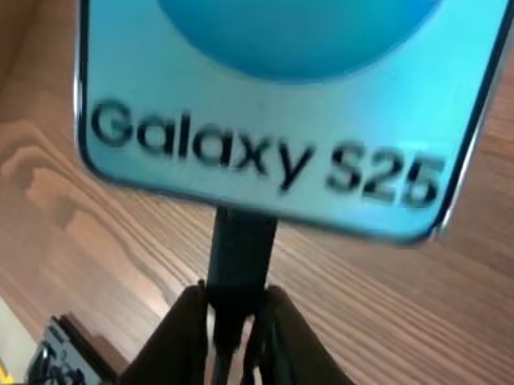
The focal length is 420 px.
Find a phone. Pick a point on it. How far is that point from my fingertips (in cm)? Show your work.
Where the fingertips would meet: at (234, 304), depth ≈ 9.5 cm
Phone: at (296, 38), depth ≈ 6.3 cm
Forward = object depth - fingertip depth = 6.3 - 9.5 = -3.2 cm
Right of the fingertips ≈ 0.9 cm
Down from the fingertips ≈ -5.2 cm
Distance = sqrt(forward^2 + right^2 + down^2) = sqrt((-3.2)^2 + 0.9^2 + (-5.2)^2) = 6.2 cm
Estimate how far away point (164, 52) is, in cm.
6.7
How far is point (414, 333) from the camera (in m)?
0.309
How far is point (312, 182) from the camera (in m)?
0.067
